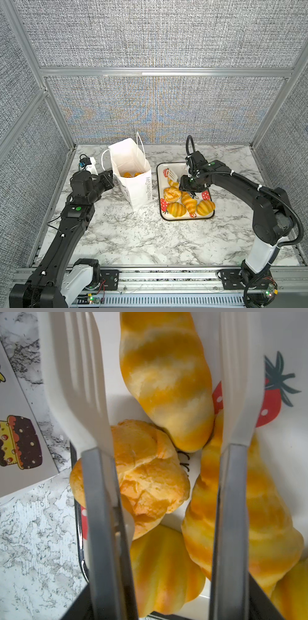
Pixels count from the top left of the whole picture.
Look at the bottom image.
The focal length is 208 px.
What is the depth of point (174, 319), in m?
0.13
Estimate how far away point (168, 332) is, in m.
0.13
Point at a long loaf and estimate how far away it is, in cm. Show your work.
Location: (162, 365)
Edges: (121, 371), (203, 348)
Apparent size = √((203 - 121)² + (371 - 348)²) = 85 px
True size ≈ 5.9 cm
Depth = focal length × true size / apparent size = 208 × 5.9 / 85 = 14.4 cm
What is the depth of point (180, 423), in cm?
14.4
